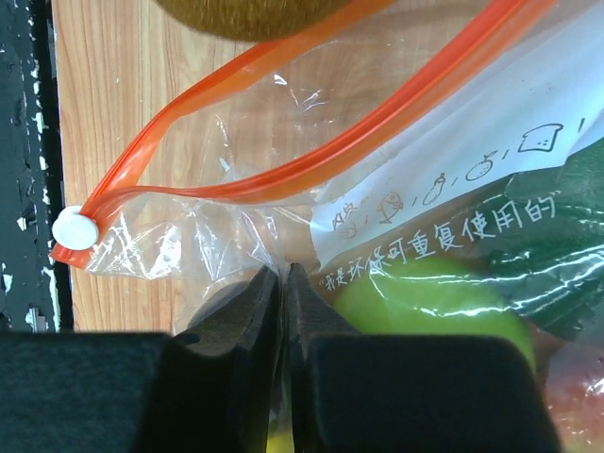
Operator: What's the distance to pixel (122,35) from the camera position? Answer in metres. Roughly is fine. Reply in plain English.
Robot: The estimated depth of pixel (122,35) from the camera is 0.19 metres.
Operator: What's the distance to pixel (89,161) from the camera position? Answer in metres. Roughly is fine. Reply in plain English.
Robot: The estimated depth of pixel (89,161) from the camera is 0.20 metres.
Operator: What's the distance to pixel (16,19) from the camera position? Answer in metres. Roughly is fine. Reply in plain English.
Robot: The estimated depth of pixel (16,19) from the camera is 0.20 metres.
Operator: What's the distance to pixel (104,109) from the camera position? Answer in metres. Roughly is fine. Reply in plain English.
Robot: The estimated depth of pixel (104,109) from the camera is 0.20 metres.
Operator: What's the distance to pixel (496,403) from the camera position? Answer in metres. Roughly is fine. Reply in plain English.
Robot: The estimated depth of pixel (496,403) from the camera is 0.03 metres.
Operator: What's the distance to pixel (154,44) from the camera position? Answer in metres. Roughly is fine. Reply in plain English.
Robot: The estimated depth of pixel (154,44) from the camera is 0.18 metres.
